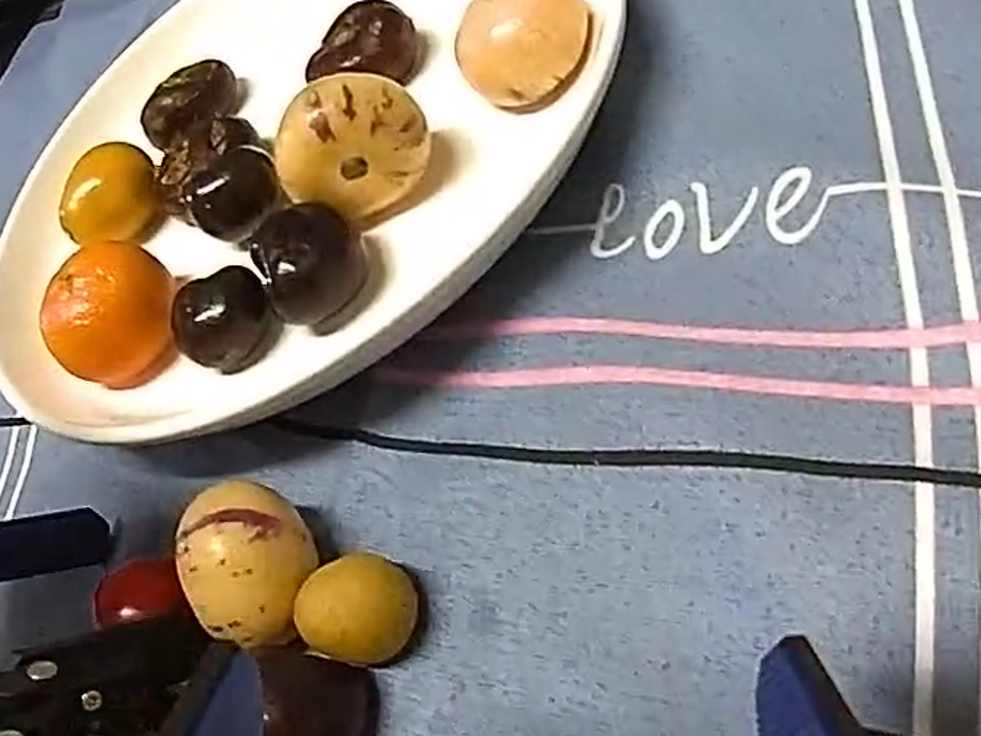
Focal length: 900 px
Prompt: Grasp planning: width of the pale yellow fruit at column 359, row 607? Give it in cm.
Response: I'd estimate 2.8 cm.

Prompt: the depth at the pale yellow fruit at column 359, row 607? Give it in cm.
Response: I'd say 19.4 cm.

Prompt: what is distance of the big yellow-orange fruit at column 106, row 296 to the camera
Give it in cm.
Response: Its depth is about 25.4 cm.

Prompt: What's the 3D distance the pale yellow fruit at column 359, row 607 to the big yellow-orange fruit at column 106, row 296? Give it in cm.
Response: Around 13.5 cm, point to point.

